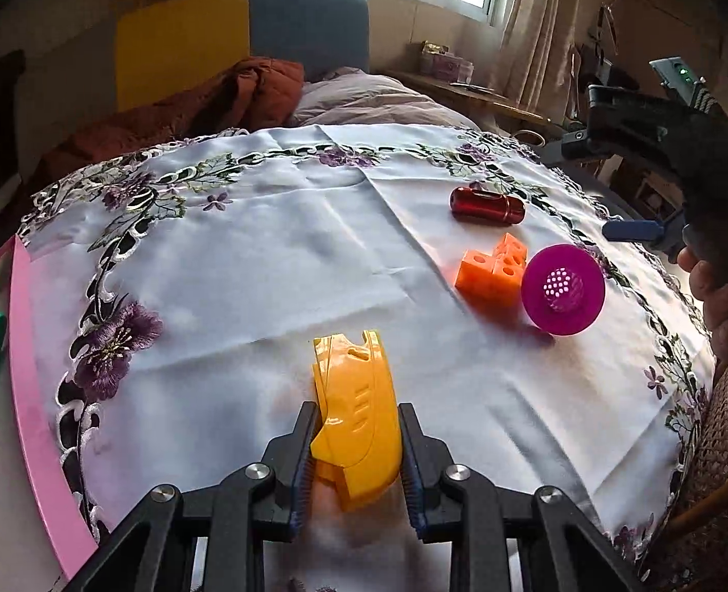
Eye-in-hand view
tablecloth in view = yes
